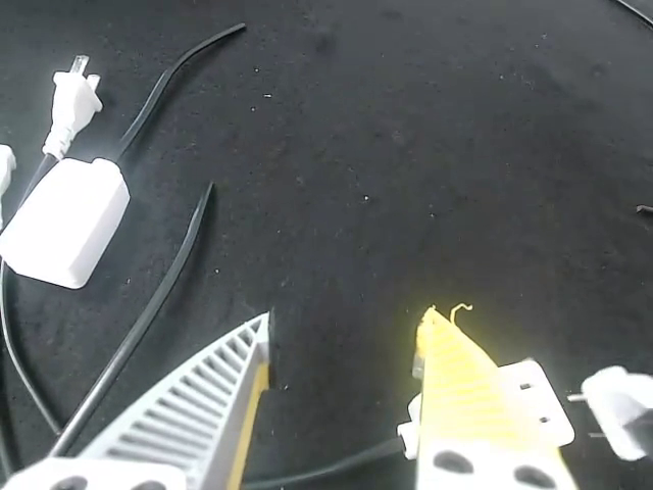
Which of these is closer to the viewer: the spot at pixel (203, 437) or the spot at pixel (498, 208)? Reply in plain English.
Between the spot at pixel (203, 437) and the spot at pixel (498, 208), the one closer to the camera is the spot at pixel (203, 437).
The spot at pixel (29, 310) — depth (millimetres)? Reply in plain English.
In camera coordinates, the spot at pixel (29, 310) has a depth of 178 mm.
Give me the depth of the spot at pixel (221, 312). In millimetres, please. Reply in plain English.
The camera sees the spot at pixel (221, 312) at a depth of 187 mm.
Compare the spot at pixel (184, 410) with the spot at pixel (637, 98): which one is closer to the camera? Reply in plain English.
Of the spot at pixel (184, 410) and the spot at pixel (637, 98), the lower depth value goes to the spot at pixel (184, 410).
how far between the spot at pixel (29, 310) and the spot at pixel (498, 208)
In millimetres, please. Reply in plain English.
The distance from the spot at pixel (29, 310) to the spot at pixel (498, 208) is 210 mm.
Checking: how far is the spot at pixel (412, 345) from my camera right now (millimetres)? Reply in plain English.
The camera is separated from the spot at pixel (412, 345) by 188 mm.
